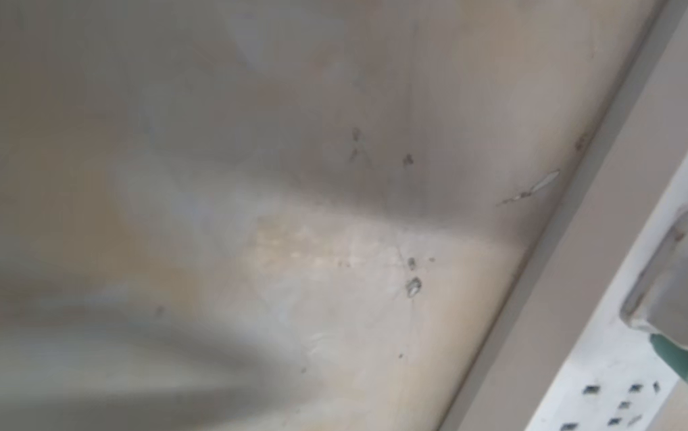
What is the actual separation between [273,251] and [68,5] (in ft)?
0.145

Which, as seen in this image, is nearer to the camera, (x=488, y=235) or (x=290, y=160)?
(x=290, y=160)

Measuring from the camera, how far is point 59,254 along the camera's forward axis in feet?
0.262

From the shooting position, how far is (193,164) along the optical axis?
3.13 inches

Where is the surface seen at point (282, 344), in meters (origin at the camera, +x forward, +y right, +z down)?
(0.102, -0.011, 0.026)

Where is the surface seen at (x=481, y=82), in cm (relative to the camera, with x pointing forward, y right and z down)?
(8.9, 2.8, -2.5)

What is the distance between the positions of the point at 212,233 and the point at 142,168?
0.015 m

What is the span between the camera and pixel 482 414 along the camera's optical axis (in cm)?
12.0

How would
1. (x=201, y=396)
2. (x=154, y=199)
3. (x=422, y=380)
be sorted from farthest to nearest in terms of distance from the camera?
(x=422, y=380) > (x=201, y=396) > (x=154, y=199)

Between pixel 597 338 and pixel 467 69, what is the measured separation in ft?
0.222

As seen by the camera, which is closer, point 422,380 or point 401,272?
point 401,272

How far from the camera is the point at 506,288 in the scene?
0.120m

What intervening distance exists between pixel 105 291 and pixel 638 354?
4.78 inches

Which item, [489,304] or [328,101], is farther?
[489,304]

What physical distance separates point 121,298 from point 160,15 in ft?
0.141

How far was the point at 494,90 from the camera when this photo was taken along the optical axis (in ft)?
0.297

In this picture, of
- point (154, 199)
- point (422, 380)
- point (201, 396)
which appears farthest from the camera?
point (422, 380)

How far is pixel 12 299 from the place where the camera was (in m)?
0.081

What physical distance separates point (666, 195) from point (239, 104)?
3.40 inches

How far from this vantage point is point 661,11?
9.2 cm

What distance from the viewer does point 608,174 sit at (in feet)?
0.318

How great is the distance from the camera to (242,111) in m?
0.078

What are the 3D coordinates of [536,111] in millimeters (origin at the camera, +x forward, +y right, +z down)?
(96, 44, -22)
